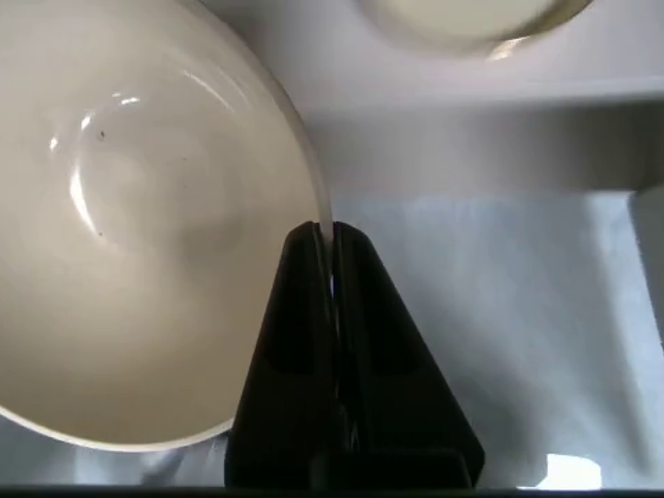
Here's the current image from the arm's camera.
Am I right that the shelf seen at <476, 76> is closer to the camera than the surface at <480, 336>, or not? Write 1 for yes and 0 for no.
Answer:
1
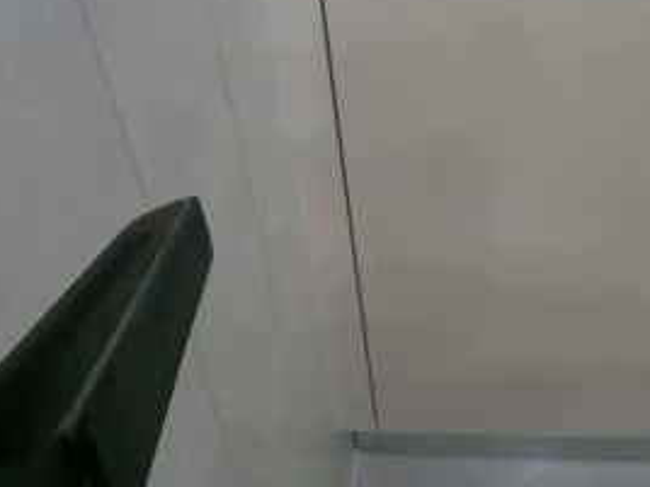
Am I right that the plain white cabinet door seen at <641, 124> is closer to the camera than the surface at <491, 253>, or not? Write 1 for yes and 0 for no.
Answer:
1
